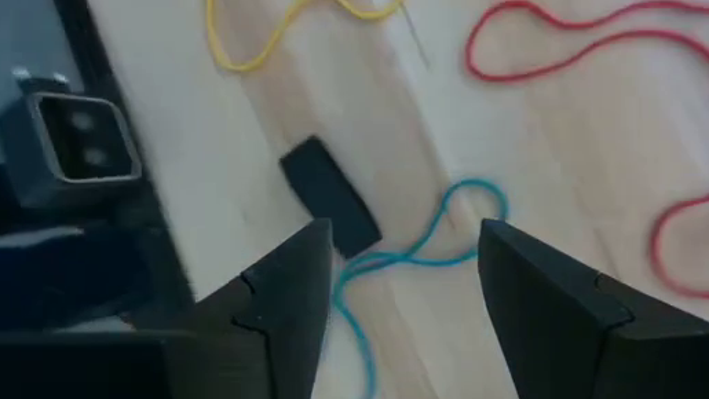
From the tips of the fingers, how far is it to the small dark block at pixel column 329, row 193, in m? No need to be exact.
Approximately 0.09 m

